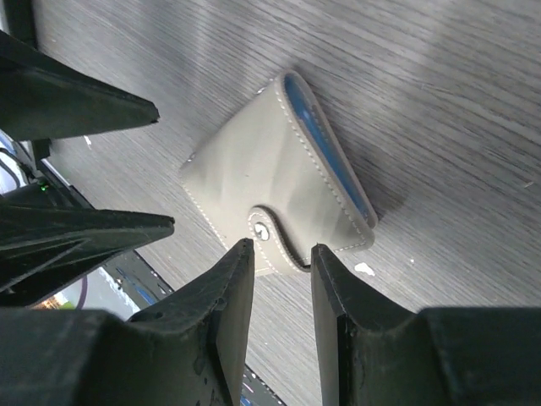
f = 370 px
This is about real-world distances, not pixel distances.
How far is it from the spot at pixel (494, 102) over to the spot at pixel (310, 144)?
Answer:
about 6 centimetres
Seen from the camera, which is farther off, the spot at pixel (223, 304) or the spot at pixel (158, 266)?
Answer:
the spot at pixel (158, 266)
Estimate the distance from the camera to the spot at pixel (310, 144).
Answer:
about 14 centimetres
Depth of the spot at pixel (494, 102) from the viewer?
Answer:
about 11 centimetres
Where along the depth axis is the spot at pixel (498, 112), counting from the camera?
Answer:
about 11 centimetres
At what distance from the camera does the spot at pixel (60, 94) appear?
Answer:
about 18 centimetres
Has the spot at pixel (150, 275) got more than 30 centimetres of space between it and the camera?
Answer:
yep
What's the length of the vector from the spot at pixel (223, 304) to the spot at pixel (158, 266)?
Answer:
about 30 centimetres
